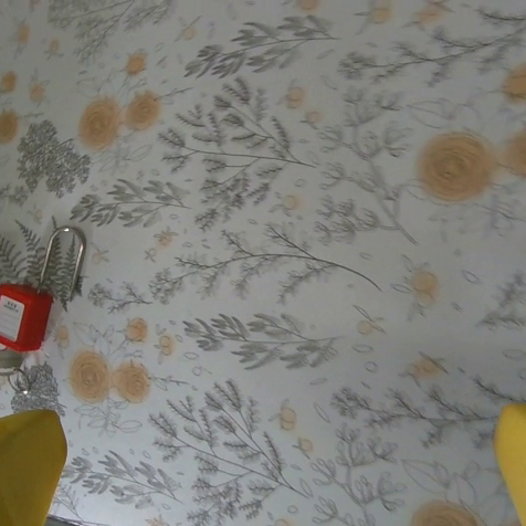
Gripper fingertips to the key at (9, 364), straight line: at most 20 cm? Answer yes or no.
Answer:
no
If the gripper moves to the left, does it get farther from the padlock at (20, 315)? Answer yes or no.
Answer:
no
